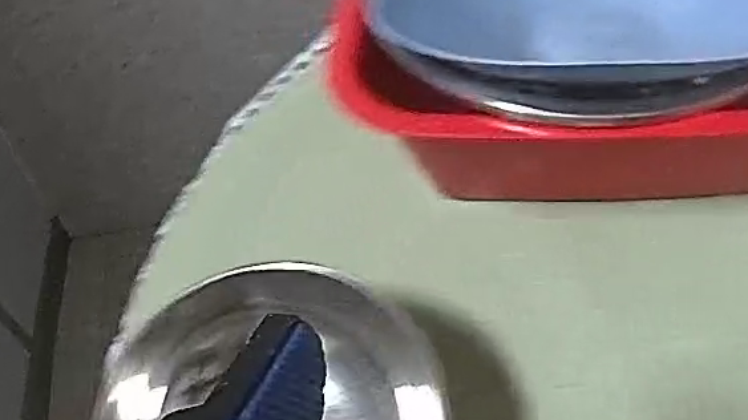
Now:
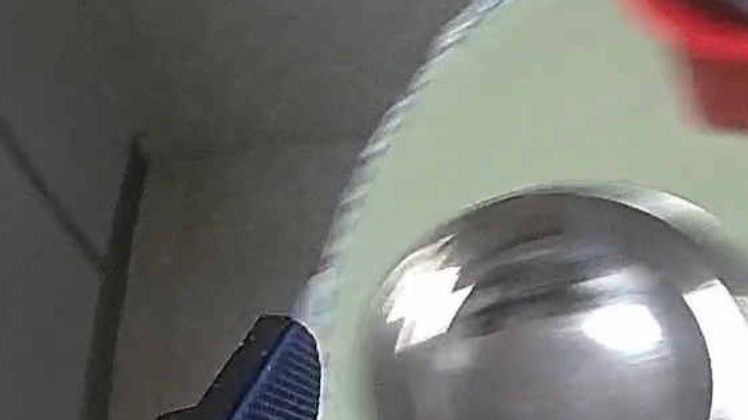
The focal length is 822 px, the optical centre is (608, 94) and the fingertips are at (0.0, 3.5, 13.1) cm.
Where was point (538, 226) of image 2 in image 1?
[219, 314]
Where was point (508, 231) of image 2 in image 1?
[195, 319]
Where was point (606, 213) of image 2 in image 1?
[284, 295]
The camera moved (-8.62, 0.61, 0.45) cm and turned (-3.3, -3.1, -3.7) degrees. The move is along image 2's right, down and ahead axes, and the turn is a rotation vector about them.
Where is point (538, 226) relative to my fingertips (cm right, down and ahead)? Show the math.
Match in image 1: (219, 314)
Lens distortion: too large to triangulate
Estimated depth: about 22.9 cm
Right of the camera = (x - centre x) * depth / focal length = (538 - 608) * 22.9 / 822 = -2.0 cm
Down from the camera = (y - centre y) * depth / focal length = (226 - 94) * 22.9 / 822 = 3.7 cm
Offset = (right, down, depth) - fingertips = (-2.0, 3.7, 22.9) - (0.0, 3.5, 13.1) = (-2.0, 0.2, 9.8) cm
Between the fingers? no
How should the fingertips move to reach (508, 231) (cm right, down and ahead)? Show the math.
Match in image 1: (195, 319)
Lens distortion: too large to triangulate
Estimated depth: about 22.9 cm
Right of the camera = (x - centre x) * depth / focal length = (508 - 608) * 22.9 / 822 = -2.8 cm
Down from the camera = (y - centre y) * depth / focal length = (231 - 94) * 22.9 / 822 = 3.8 cm
Offset = (right, down, depth) - fingertips = (-2.8, 3.8, 22.9) - (0.0, 3.5, 13.1) = (-2.8, 0.3, 9.8) cm
Between the fingers? no
